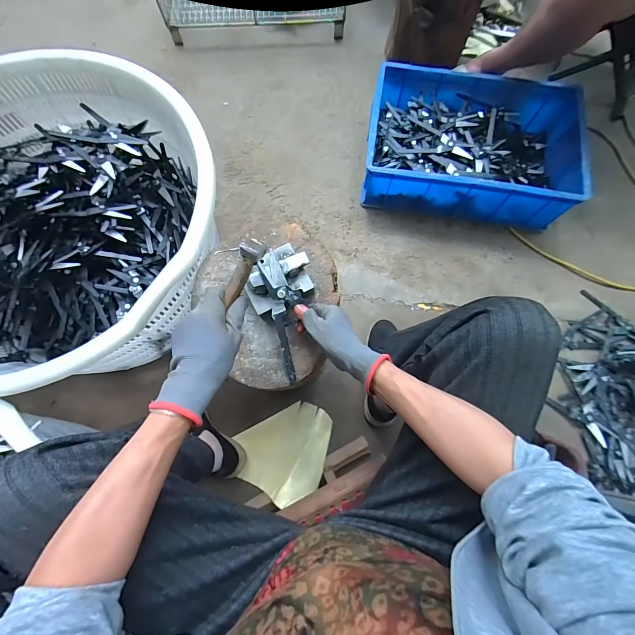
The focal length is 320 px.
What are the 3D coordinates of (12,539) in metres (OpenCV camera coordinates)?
(-0.269, 0.196, 0.285)

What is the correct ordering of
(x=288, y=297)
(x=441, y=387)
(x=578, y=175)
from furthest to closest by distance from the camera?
(x=578, y=175) > (x=288, y=297) > (x=441, y=387)

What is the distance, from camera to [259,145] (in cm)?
96.4

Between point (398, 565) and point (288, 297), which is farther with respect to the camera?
point (288, 297)

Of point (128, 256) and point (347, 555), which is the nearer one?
point (347, 555)

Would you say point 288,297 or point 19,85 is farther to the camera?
point 19,85

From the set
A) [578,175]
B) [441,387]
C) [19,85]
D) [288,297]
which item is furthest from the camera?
[578,175]

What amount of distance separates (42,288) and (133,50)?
0.905m

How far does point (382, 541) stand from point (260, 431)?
436 millimetres

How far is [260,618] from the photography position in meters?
0.236

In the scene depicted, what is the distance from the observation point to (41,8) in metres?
1.163

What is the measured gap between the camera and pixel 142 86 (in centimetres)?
60.6

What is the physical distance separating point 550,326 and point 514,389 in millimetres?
74

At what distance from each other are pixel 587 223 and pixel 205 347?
1.019 m

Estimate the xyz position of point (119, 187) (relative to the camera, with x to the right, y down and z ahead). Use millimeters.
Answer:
(-450, -296, 734)

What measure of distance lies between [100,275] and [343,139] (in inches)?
30.00

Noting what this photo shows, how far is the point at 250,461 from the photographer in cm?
73.8

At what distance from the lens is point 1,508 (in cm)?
28.4

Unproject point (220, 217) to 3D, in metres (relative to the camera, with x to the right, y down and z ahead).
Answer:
(-0.271, -0.278, 0.899)

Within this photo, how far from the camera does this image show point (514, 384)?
335 millimetres

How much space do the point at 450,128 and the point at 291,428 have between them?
33.28 inches

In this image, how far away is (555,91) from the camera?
823 millimetres
